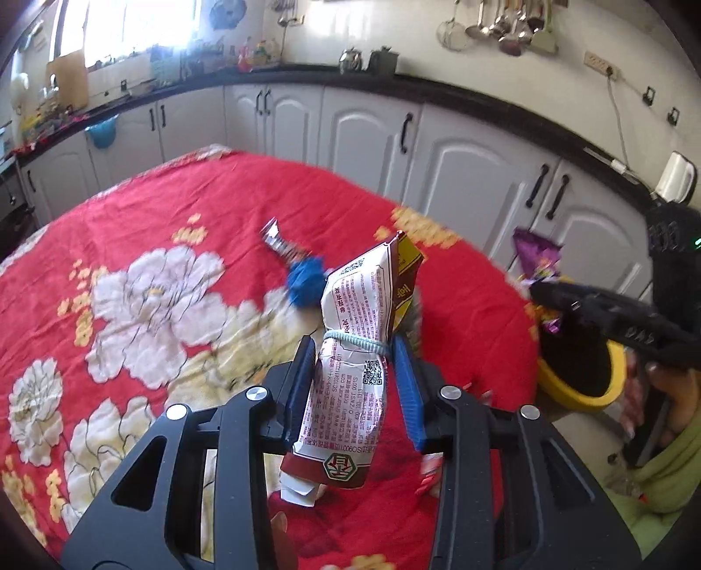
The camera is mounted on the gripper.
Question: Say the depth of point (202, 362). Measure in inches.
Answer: 6.8

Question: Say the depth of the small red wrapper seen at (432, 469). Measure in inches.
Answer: 5.2

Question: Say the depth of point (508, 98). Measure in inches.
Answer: 32.2

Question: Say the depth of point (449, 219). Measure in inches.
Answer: 29.7

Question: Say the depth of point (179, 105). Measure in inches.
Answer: 39.9

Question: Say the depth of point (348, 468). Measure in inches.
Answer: 3.6

